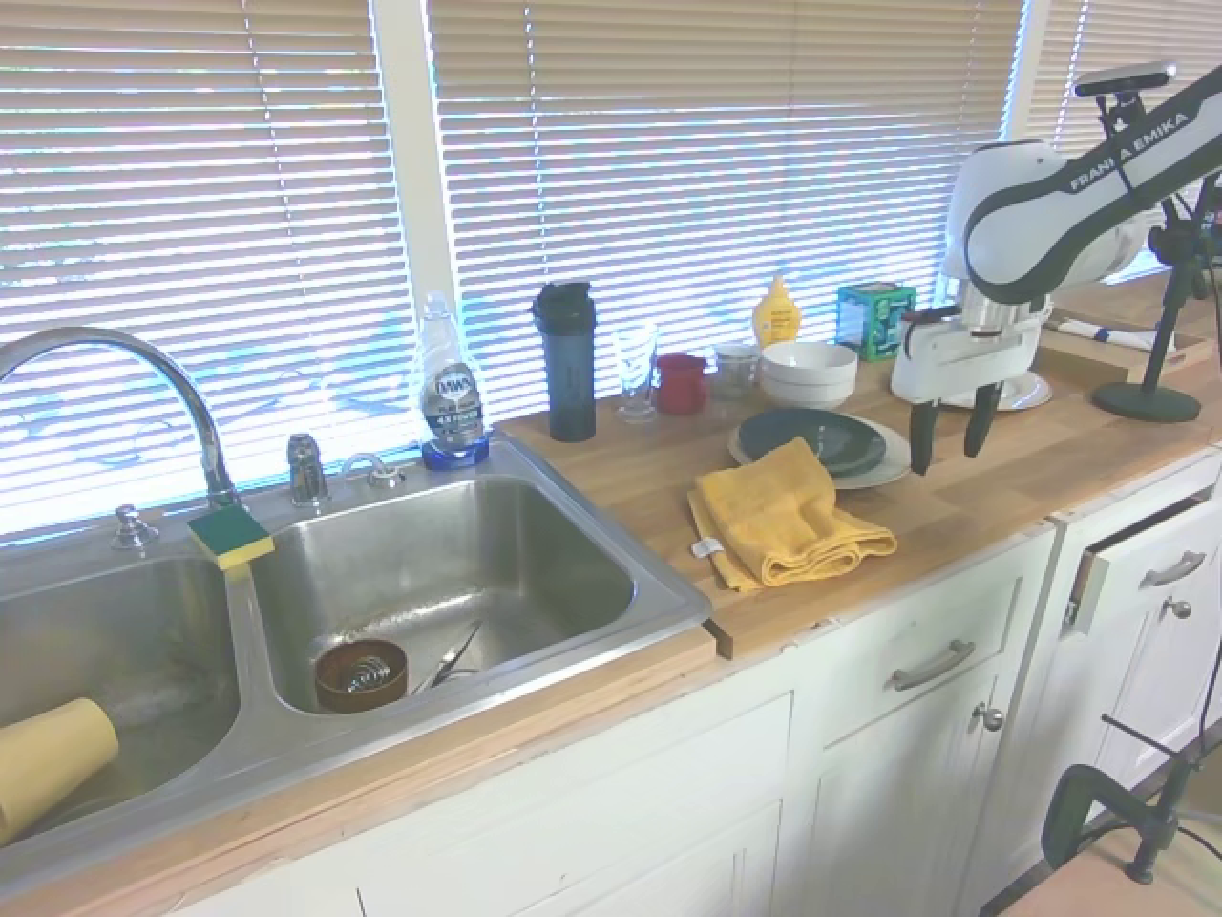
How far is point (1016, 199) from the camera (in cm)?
63.7
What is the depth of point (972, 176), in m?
0.74
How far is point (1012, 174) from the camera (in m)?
0.72
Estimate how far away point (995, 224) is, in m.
0.65
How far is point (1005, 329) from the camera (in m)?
0.82
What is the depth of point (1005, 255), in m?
0.65
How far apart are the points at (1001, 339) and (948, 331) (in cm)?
9.6
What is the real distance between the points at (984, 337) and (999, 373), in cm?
7.6
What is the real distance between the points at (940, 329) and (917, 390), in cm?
6.7
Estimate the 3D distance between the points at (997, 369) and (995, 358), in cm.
1.6
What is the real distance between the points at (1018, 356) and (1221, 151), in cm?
34.4
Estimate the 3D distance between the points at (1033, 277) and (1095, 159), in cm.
9.7
